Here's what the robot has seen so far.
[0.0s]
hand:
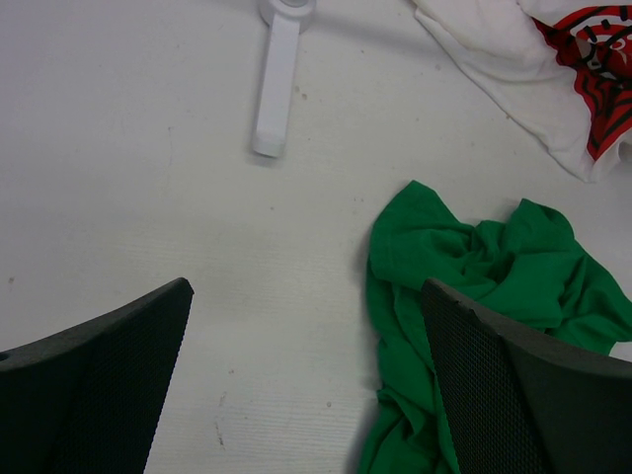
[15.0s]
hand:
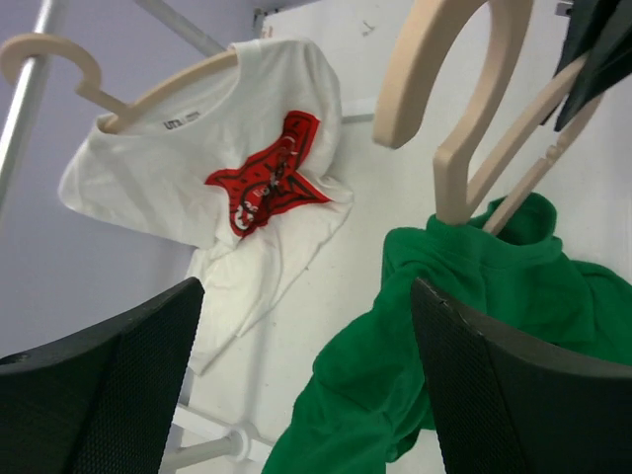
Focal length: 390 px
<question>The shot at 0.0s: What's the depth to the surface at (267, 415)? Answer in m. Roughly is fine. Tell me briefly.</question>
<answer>It's about 0.33 meters away.</answer>
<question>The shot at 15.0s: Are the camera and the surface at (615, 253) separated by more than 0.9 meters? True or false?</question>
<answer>false</answer>
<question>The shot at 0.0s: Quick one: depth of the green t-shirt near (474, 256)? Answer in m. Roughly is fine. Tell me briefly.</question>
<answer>It's 0.39 meters away.</answer>
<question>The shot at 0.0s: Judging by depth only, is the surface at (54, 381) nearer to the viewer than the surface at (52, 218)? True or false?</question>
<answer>true</answer>
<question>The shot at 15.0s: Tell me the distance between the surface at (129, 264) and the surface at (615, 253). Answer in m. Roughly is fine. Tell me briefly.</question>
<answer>0.70 meters</answer>
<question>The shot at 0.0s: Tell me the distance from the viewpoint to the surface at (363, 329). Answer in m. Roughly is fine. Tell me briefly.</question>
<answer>The depth is 0.37 meters.</answer>
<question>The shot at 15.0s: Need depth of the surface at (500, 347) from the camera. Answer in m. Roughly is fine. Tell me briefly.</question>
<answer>The depth is 0.08 meters.</answer>
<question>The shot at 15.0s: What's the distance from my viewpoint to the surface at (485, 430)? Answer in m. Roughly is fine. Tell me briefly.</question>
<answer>Somewhere near 0.09 meters.</answer>
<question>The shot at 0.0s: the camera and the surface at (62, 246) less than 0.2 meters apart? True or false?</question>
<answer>false</answer>
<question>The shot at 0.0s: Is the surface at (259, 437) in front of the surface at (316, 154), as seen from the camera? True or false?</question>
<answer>true</answer>
